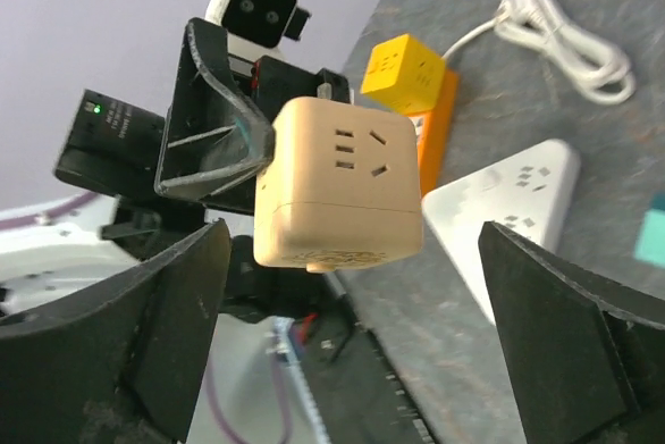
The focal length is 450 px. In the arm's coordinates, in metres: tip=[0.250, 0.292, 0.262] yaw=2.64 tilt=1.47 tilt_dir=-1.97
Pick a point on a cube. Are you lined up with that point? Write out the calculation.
Cube: at (336, 183)
Where the gripper would land if lowered straight down: (392, 248)
Offset right in the image ≈ -0.004 m
Offset up in the image ≈ 0.020 m
Image right, in the arm's axes = (cos(yaw), sin(yaw)) = (cos(2.64), sin(2.64)) = (-0.877, 0.481)
Image up, in the arm's axes = (-sin(yaw), cos(yaw)) = (-0.481, -0.877)
Move = offset right × image right + offset up × image up = -0.004 × (-0.877, 0.481) + 0.020 × (-0.481, -0.877) = (-0.006, -0.019) m
Goal = tip + move = (0.250, 0.292) + (-0.006, -0.019) = (0.244, 0.273) m
Distance to move = √((-0.006)² + (-0.019)²) = 0.01992 m
Lined up (within 0.02 m)? 0.01992 < 0.02, so yes
